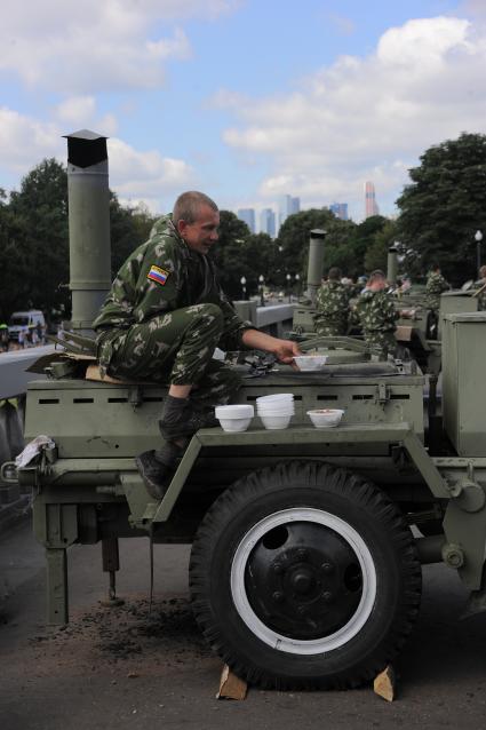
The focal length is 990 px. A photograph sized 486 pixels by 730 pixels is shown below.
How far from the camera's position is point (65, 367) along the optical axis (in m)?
4.74

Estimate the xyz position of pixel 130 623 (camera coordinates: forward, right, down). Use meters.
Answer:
(5.32, -0.60, 1.39)

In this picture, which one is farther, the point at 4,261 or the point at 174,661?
the point at 4,261

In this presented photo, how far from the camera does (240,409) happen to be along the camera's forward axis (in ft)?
13.7

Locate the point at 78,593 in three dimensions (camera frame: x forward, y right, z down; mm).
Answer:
(5902, -985, 1365)

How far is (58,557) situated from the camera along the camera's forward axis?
181 inches

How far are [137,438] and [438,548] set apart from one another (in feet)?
4.78

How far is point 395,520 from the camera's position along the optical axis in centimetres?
415

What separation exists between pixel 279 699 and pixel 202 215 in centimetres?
217

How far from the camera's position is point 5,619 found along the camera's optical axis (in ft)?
17.8

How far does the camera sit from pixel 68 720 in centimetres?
404

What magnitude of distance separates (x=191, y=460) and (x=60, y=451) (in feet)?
2.56

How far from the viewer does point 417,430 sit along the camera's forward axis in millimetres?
4402

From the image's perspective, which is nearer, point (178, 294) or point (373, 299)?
point (178, 294)

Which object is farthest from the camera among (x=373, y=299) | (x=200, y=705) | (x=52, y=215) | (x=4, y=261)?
(x=52, y=215)

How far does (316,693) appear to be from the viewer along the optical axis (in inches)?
165

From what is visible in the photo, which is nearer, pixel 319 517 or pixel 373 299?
pixel 319 517

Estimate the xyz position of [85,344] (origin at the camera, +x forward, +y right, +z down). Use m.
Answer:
(4.91, -0.78, -0.10)

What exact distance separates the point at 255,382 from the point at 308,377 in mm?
247

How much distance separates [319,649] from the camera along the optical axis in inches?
164

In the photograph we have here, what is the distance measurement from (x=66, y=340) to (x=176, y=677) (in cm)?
181

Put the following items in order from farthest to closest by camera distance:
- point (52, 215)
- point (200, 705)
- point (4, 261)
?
point (52, 215)
point (4, 261)
point (200, 705)

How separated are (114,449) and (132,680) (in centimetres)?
104
